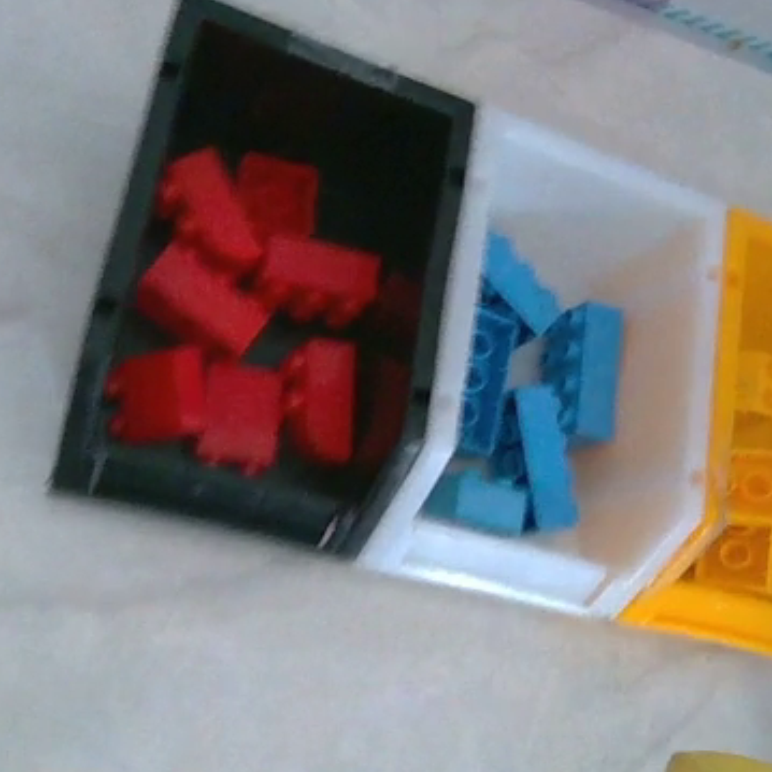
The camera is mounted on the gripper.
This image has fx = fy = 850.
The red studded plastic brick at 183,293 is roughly 27 mm across.
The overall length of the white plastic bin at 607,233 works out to 184 mm.
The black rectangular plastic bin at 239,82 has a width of 117 mm.
